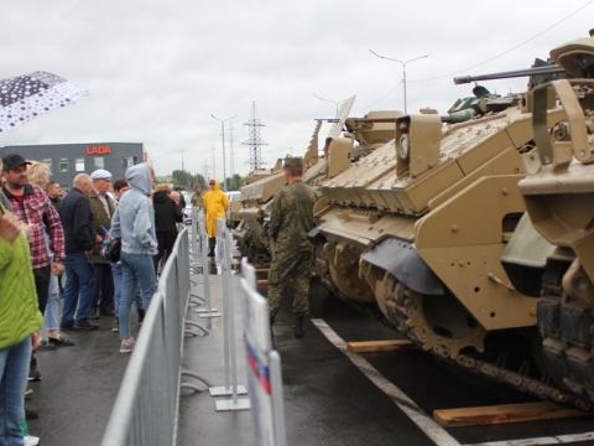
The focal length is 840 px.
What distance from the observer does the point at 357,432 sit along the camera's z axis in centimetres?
557

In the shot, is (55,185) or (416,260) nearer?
(416,260)

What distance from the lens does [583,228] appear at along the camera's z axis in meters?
3.30

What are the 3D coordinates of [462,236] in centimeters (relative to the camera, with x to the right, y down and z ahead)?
(114, 9, 569)

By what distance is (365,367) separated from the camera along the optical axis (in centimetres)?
750

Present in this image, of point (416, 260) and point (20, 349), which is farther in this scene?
point (416, 260)

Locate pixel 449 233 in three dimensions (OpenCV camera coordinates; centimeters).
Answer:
(104, 7, 566)

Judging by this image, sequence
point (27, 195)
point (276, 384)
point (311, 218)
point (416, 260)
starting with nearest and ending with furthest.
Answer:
1. point (276, 384)
2. point (416, 260)
3. point (27, 195)
4. point (311, 218)

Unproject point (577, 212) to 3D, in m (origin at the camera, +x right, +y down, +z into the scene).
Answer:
(1.13, -0.04, 3.33)

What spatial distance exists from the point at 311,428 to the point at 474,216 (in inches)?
72.8

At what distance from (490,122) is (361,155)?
4.36 m

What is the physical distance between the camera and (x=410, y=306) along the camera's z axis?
19.4 ft

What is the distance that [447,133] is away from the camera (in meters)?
7.20

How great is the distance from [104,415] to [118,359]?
190 centimetres

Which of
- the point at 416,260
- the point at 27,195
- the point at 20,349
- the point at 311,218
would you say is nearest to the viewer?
the point at 20,349

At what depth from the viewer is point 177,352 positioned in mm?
5709

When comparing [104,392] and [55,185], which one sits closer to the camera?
[104,392]

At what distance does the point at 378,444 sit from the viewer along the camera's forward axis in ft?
17.4

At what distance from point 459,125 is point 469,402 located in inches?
94.5

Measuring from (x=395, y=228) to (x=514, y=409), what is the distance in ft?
5.32

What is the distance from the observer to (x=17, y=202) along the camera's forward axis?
657cm

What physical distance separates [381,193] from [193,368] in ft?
8.17

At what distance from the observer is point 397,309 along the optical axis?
595 cm
